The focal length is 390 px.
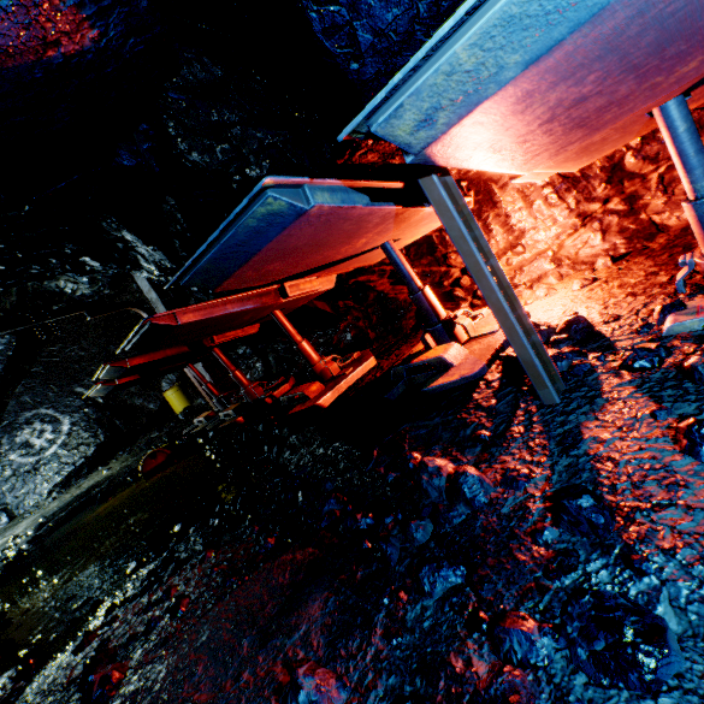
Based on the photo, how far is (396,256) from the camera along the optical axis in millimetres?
4463

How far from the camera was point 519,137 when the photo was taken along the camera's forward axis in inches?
83.9

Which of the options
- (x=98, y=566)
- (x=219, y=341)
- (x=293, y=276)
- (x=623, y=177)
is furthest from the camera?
(x=219, y=341)

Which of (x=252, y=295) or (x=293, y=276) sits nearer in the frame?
(x=293, y=276)

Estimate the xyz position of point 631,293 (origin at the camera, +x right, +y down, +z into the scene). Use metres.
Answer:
(2.64, -0.57, 3.65)

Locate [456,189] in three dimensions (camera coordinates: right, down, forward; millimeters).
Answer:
(672, -1051, 2457)

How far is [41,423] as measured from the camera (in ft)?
42.9

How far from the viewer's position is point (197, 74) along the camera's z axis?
93.3 inches

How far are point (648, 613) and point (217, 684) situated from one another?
2.20 meters

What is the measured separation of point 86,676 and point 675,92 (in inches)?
217

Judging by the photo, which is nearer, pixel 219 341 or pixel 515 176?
pixel 515 176

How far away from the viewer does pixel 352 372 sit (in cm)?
628

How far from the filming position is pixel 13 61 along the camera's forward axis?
4.87 ft

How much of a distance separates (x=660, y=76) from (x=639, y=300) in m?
1.95

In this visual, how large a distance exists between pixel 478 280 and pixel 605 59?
1.23 meters

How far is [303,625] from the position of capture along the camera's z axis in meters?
2.25

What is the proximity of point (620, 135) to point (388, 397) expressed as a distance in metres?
3.05

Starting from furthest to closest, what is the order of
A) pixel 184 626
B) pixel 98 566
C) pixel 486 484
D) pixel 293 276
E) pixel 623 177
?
pixel 98 566, pixel 623 177, pixel 293 276, pixel 184 626, pixel 486 484

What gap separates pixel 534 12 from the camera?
1.26m

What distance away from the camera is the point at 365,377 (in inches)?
235

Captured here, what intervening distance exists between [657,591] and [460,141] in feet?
6.86

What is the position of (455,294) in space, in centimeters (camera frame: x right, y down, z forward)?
(172, -98, 640)

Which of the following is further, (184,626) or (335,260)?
(335,260)
